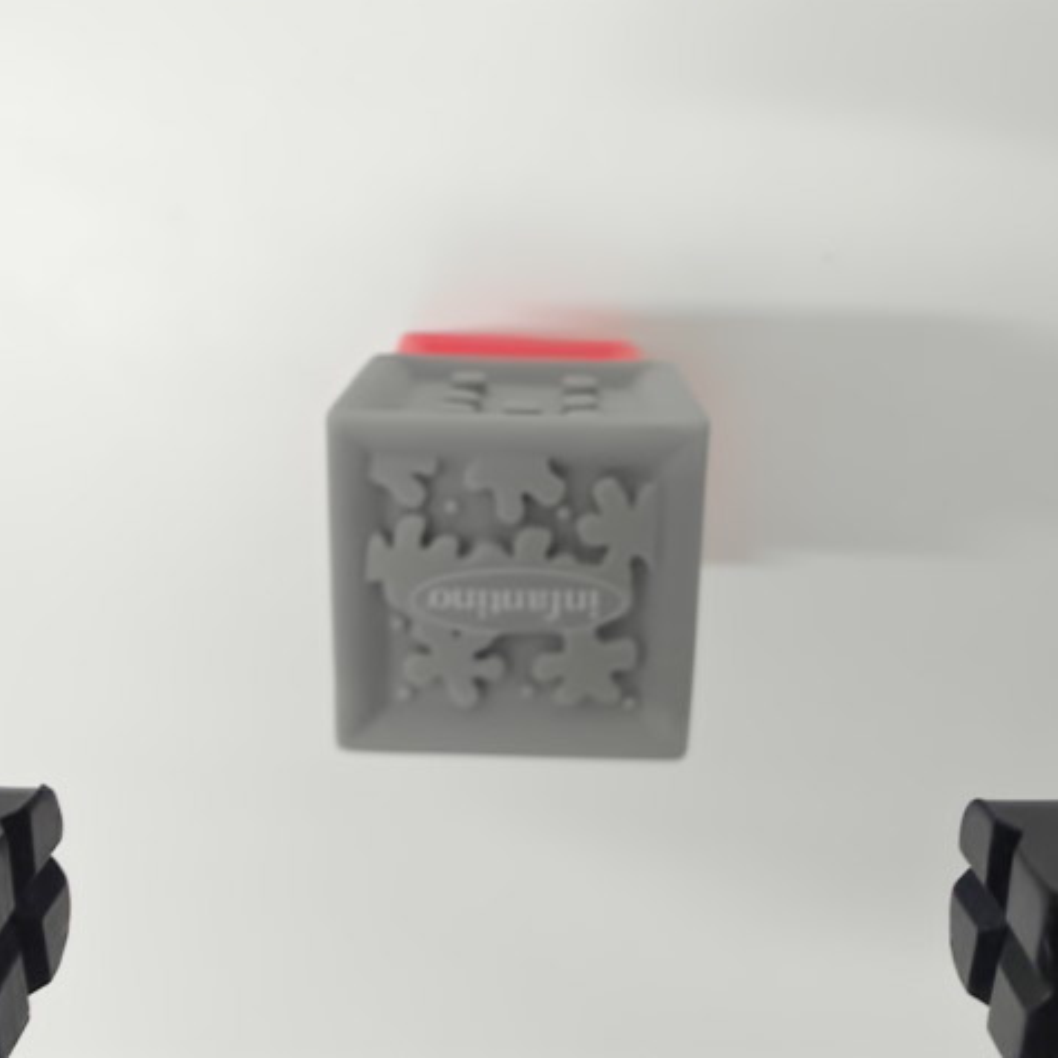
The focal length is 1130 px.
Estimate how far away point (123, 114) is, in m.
0.249
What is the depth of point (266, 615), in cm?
28.2
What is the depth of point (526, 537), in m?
0.166
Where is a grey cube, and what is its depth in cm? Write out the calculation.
Position in the image: (517, 500)
Opposite edges: (331, 550), (699, 561)
Size in the image = sqrt((699 - 331)^2 + (561 - 550)^2) = 368 px
True size: about 5.4 cm
Distance from the camera = focal length * true size / size in the image = 1130 * 5.4 / 368 = 16.6 cm
